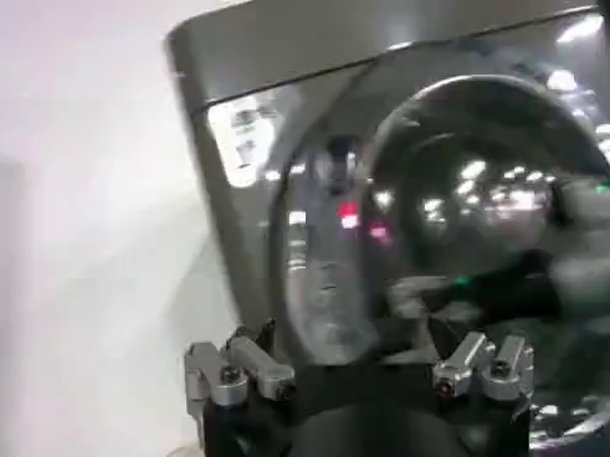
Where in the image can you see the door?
[460,199]

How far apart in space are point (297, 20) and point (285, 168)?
0.225 meters

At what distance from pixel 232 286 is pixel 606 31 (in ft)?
2.220

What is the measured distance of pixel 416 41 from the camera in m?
0.589

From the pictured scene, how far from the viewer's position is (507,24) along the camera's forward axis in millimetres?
590

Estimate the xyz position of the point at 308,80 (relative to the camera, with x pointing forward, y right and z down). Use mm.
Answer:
(590, 7, -212)

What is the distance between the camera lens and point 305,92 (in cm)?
58.7

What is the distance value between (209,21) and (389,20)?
262 mm

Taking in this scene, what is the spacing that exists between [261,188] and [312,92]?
0.156 metres

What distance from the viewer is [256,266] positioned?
55.8 cm

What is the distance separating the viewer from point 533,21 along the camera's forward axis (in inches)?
23.24

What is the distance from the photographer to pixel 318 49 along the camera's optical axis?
23.46 inches

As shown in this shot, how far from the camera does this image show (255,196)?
570 mm

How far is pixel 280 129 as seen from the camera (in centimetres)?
58.0

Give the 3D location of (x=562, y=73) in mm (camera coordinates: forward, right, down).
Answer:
(576, 380, -228)
